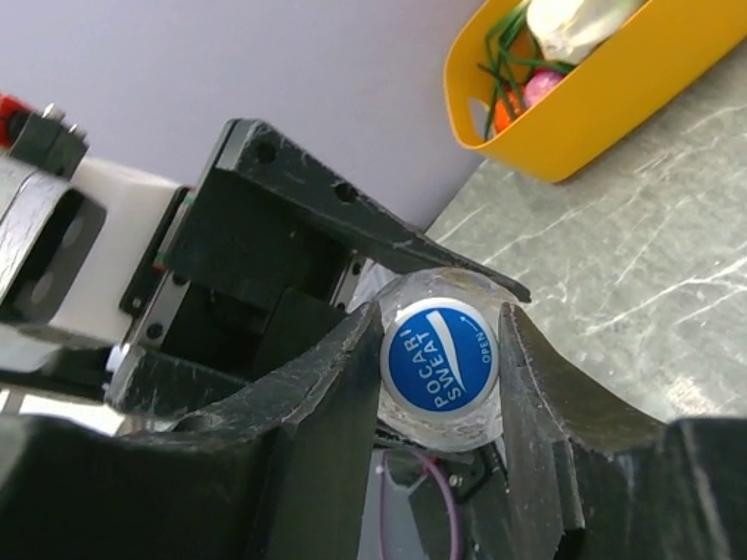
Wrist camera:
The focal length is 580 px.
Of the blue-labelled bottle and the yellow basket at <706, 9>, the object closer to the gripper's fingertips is the blue-labelled bottle.
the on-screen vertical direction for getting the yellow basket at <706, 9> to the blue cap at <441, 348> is down
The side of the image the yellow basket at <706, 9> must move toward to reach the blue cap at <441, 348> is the left.
